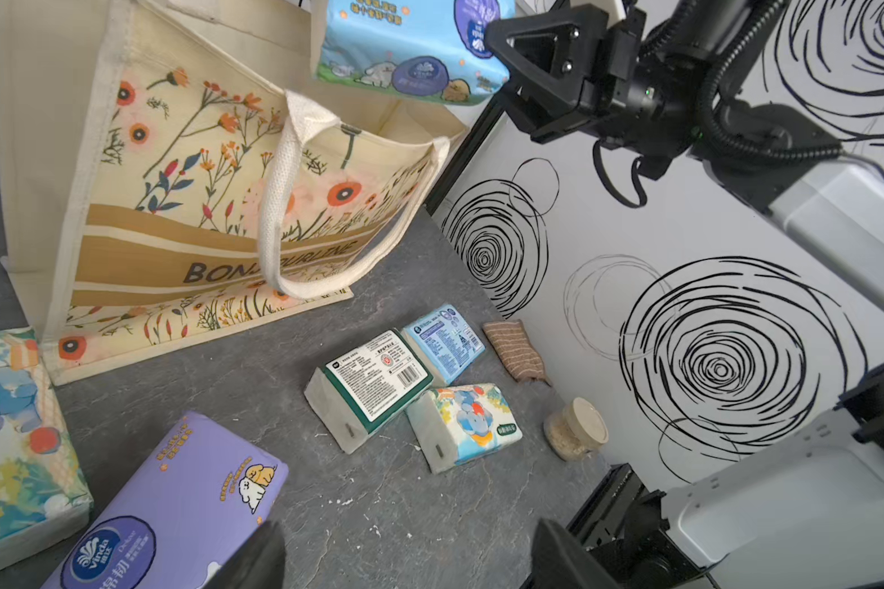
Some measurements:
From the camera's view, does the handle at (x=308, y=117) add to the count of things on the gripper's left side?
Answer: Yes
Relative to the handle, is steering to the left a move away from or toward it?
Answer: Toward
